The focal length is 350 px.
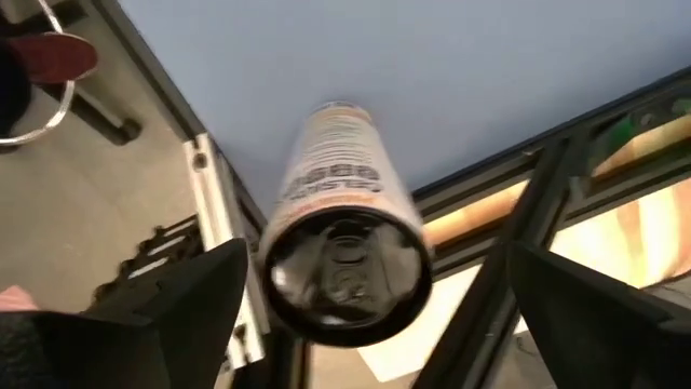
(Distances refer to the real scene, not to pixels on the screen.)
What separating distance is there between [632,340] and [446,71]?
7.49 inches

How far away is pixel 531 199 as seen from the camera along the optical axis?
7.92 inches

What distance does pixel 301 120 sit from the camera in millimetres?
236

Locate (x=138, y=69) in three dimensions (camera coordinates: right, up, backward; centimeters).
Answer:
(-13.6, 8.2, -22.3)

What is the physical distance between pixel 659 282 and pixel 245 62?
341 millimetres

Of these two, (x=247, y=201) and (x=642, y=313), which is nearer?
(x=642, y=313)

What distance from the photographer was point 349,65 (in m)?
0.223

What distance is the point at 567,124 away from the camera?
0.231m

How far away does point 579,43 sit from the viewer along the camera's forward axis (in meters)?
0.216

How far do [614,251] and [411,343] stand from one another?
170mm

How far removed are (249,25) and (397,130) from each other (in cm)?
11.4

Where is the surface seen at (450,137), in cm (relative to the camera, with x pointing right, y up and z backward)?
(6.8, 4.0, -23.8)

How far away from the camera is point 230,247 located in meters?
0.094

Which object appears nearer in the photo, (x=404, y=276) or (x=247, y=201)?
(x=404, y=276)

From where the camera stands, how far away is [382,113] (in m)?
0.234

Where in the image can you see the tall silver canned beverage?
(344, 216)

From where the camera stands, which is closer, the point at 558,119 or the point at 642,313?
the point at 642,313

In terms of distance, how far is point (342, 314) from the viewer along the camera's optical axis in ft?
0.377
